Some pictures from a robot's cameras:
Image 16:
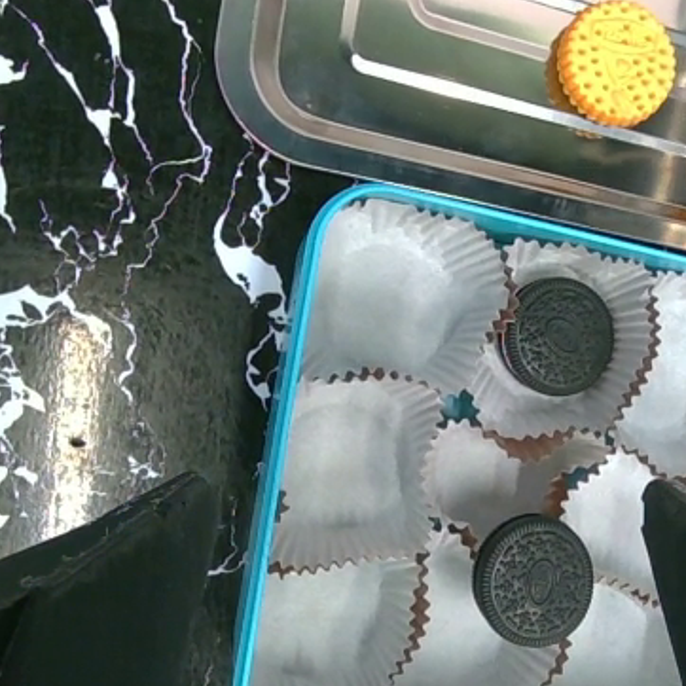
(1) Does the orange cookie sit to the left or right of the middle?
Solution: right
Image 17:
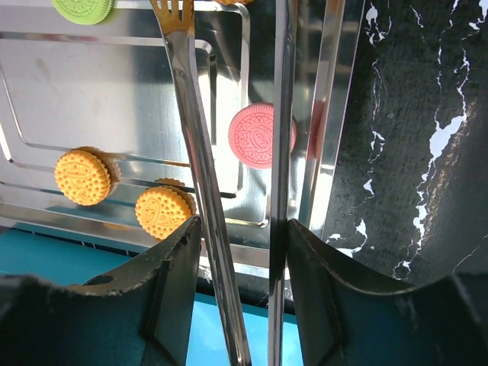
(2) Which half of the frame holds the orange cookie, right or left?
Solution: left
